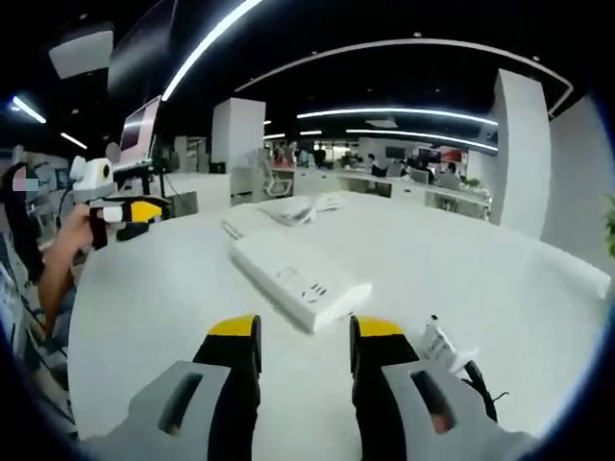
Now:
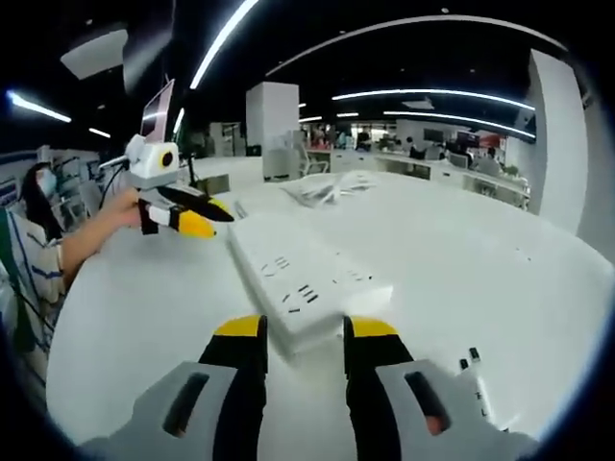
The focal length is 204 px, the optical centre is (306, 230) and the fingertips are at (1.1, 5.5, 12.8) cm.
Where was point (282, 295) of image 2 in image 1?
[301, 292]
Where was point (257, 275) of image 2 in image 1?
[274, 281]
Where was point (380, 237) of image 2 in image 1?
[354, 251]
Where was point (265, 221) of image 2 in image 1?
[265, 241]
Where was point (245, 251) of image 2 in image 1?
[255, 263]
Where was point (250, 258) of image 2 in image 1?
[263, 269]
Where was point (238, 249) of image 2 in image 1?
[246, 262]
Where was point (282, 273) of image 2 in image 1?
[293, 278]
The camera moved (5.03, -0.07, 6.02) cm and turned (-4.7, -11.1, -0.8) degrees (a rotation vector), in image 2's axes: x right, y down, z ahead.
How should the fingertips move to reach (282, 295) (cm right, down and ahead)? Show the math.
Same point in image 1: (301, 292)
Lens distortion: small
With the camera's turn undone = (301, 292) rotated by (4.7, 11.1, 0.8) degrees = (340, 275)
Disparity in x = 340 - 282 = 58 px
Pixels from centre = 340 - 306 = 34 px
Depth = (focal length · move right - pixels from centre · move ahead) / disparity = (204 · 5.03 - 34 · 6.02) / 58 = (1026.12 - 204.68) / 58 = 821.44 / 58 = 14.2 cm
Right of the camera ≈ -1.7 cm
Down from the camera ≈ 4.7 cm
From the fingertips = (right, down, depth) - fingertips = (-1.7, 4.7, 14.2) - (1.1, 5.5, 12.8) = (-2.8, -0.8, 1.4) cm
Between the fingers? maybe
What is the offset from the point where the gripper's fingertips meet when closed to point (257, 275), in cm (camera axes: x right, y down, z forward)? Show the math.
Same point in image 1: (274, 281)
Lens distortion: small
With the camera's turn undone = (274, 281) rotated by (4.7, 11.1, 0.8) degrees = (313, 263)
Disparity in x = 313 - 257 = 56 px
Pixels from centre = 313 - 306 = 7 px
Depth = (focal length · move right - pixels from centre · move ahead) / disparity = (204 · 5.03 - 7 · 6.02) / 56 = (1026.12 - 42.14) / 56 = 983.98 / 56 = 17.6 cm
Right of the camera ≈ -4.4 cm
Down from the camera ≈ 4.0 cm
From the fingertips = (right, down, depth) - fingertips = (-4.4, 4.0, 17.6) - (1.1, 5.5, 12.8) = (-5.5, -1.5, 4.8) cm
Between the fingers? no
